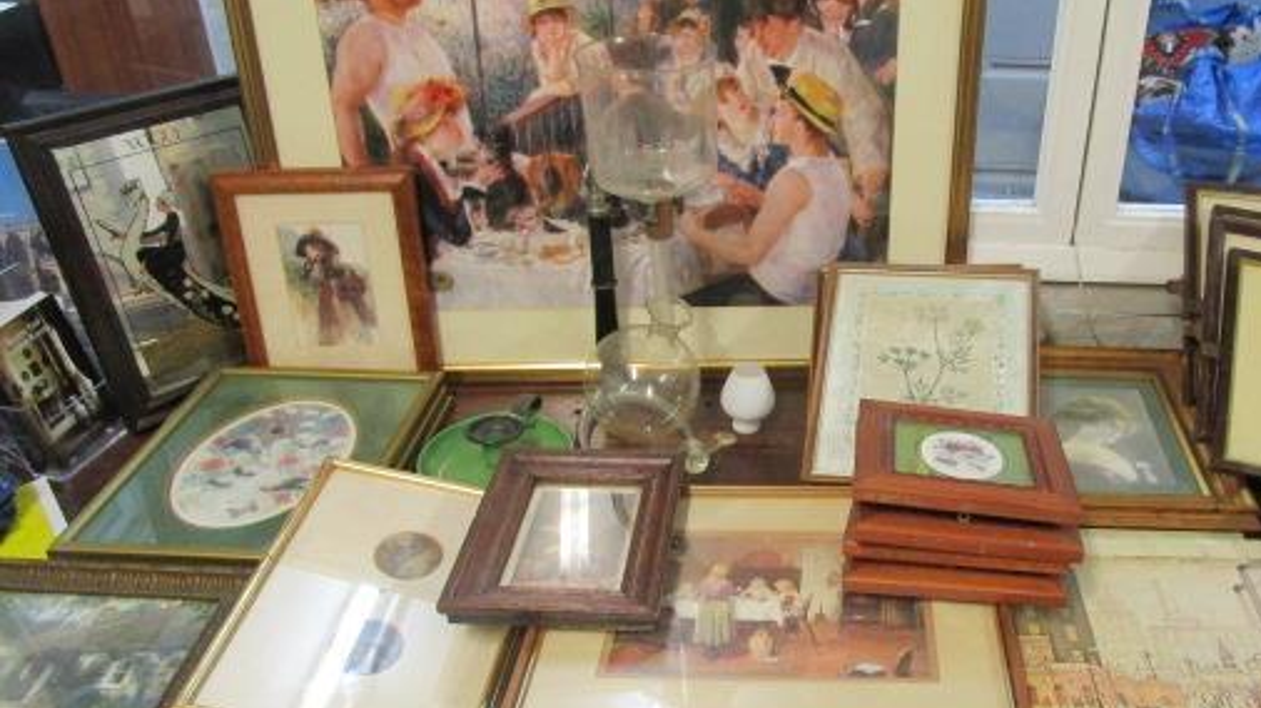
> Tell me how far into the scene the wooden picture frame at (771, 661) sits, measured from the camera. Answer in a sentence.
The distance from the camera to the wooden picture frame at (771, 661) is 1.37 metres.
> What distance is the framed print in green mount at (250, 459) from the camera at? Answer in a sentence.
The estimated depth of the framed print in green mount at (250, 459) from the camera is 1.63 metres.
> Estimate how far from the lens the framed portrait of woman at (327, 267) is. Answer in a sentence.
Measured from the camera, the framed portrait of woman at (327, 267) is 1.71 metres away.
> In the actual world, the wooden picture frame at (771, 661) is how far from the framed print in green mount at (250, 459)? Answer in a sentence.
A straight line from the wooden picture frame at (771, 661) to the framed print in green mount at (250, 459) would be 0.69 metres long.
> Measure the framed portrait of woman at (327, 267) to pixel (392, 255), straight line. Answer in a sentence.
The vector from the framed portrait of woman at (327, 267) to pixel (392, 255) has a length of 0.08 metres.
